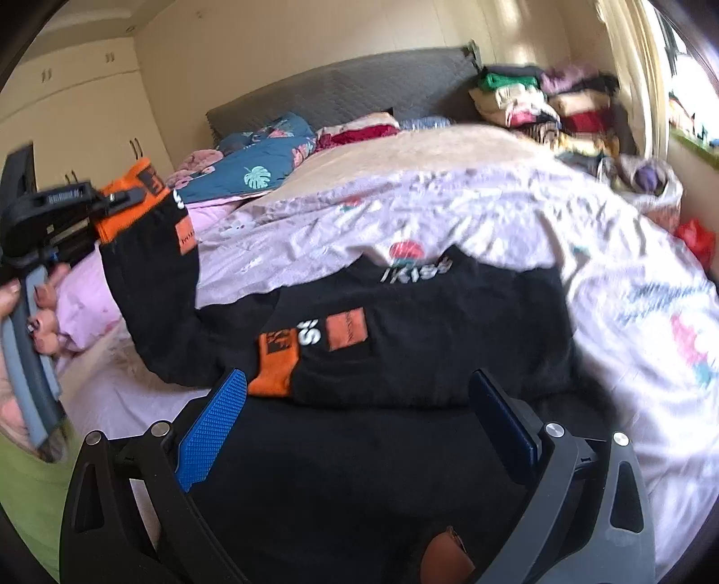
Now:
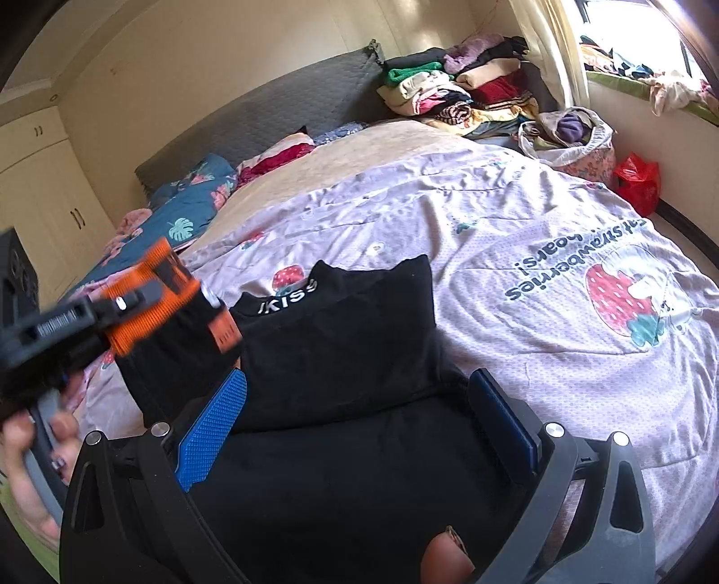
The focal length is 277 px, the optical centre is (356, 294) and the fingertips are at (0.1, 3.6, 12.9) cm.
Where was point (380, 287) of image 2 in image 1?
[520, 285]
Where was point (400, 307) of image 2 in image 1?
[542, 308]
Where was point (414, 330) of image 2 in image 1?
[558, 331]
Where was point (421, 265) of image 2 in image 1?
[556, 274]
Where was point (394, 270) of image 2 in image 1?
[532, 272]
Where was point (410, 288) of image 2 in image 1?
[550, 293]
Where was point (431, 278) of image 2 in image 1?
[562, 288]
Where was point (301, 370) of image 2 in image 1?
[445, 347]
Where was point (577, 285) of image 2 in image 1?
[664, 326]
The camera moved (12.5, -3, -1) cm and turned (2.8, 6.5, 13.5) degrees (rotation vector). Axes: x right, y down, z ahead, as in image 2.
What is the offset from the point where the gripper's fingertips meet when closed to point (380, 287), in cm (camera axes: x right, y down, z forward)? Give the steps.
Match in image 1: (520, 285)
Lens distortion: too large to triangulate
Depth ≈ 31.2 cm
Right of the camera = (x - centre x) · depth / focal length = (380 - 356) · 31.2 / 277 = 2.7 cm
Down from the camera = (y - centre y) · depth / focal length = (287 - 294) · 31.2 / 277 = -0.8 cm
Offset = (right, down, depth) - fingertips = (2.7, -0.8, 31.2) - (0.1, 3.6, 12.9) = (2.6, -4.4, 18.3) cm
Between the fingers? no
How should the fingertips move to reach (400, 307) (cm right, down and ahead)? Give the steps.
Match in image 1: (542, 308)
Lens distortion: too large to triangulate
Depth ≈ 27.7 cm
Right of the camera = (x - centre x) · depth / focal length = (400 - 356) · 27.7 / 277 = 4.4 cm
Down from the camera = (y - centre y) · depth / focal length = (307 - 294) · 27.7 / 277 = 1.3 cm
Offset = (right, down, depth) - fingertips = (4.4, 1.3, 27.7) - (0.1, 3.6, 12.9) = (4.3, -2.3, 14.8) cm
Between the fingers? no
